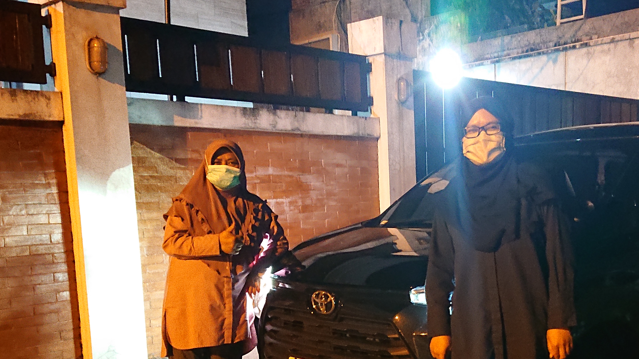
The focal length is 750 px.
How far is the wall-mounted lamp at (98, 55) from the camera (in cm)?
528.5
